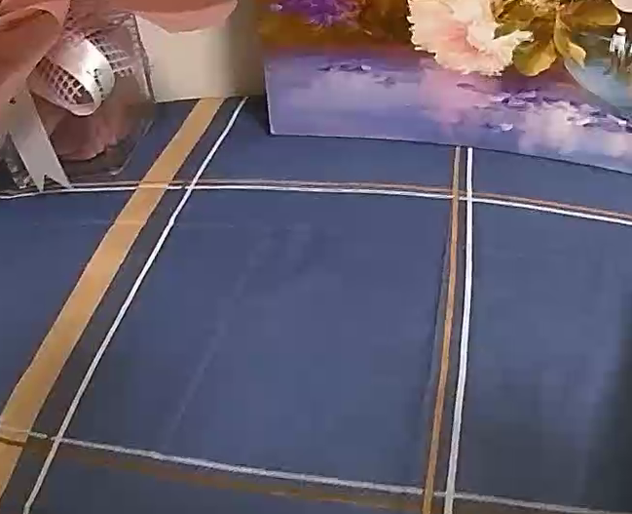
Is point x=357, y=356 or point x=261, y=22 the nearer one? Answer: point x=357, y=356
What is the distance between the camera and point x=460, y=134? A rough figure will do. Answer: around 46 centimetres
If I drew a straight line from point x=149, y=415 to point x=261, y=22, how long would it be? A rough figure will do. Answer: around 31 centimetres
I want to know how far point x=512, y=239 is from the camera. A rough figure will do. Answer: around 38 centimetres
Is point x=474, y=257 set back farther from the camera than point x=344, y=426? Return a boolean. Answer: true
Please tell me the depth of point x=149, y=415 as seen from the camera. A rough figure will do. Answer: around 29 centimetres
